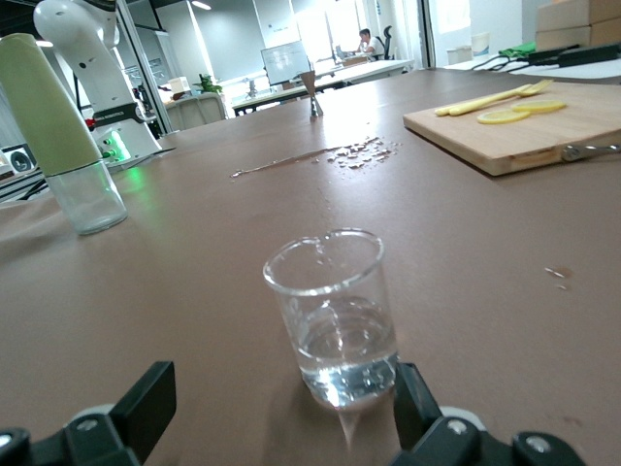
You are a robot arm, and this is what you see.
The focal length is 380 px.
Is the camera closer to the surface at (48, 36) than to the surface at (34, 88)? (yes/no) No.
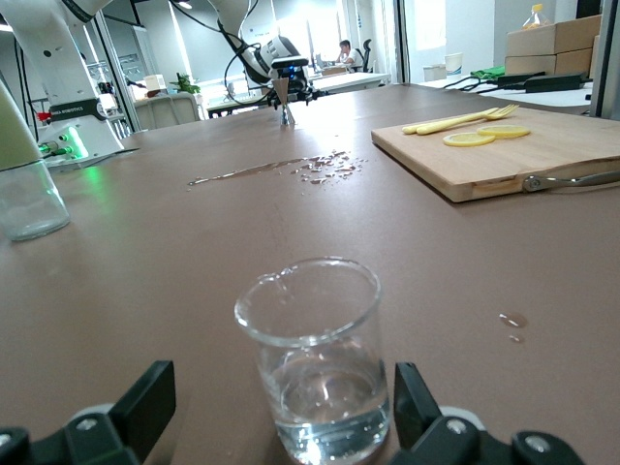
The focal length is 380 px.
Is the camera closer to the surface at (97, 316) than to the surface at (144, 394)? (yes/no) No.
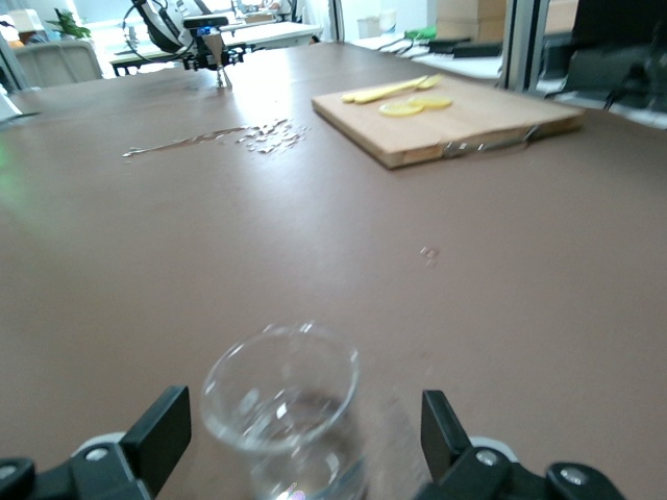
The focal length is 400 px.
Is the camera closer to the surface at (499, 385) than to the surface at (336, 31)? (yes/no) Yes.
